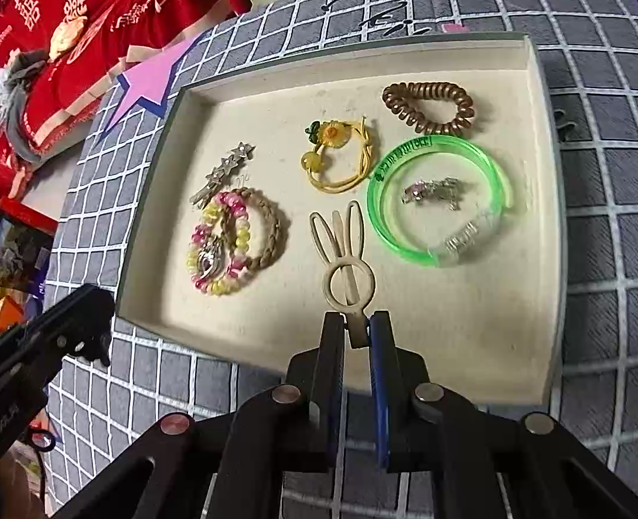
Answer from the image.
What distance separates the surface at (239, 327) from the surface at (374, 482) in meters?
0.13 meters

how far between the surface at (402, 309) and the surface at (212, 246)
Answer in meters.
0.14 meters

Looking at this photo, what's the depth of the surface at (451, 356) in meters?
0.18 meters

Which is the far one, the surface at (239, 327) or the surface at (389, 295)?
the surface at (239, 327)

From the camera's point of view, is the surface at (402, 309) or the surface at (212, 246) farther away?
the surface at (212, 246)

How much distance separates the camera from the surface at (374, 482) in meters?
0.18 meters

What's the length of the vector from the surface at (451, 356) to the surface at (389, 295) in meters?
0.05 meters

What is the distance between the camera and the surface at (260, 383) in meters?
0.22 meters

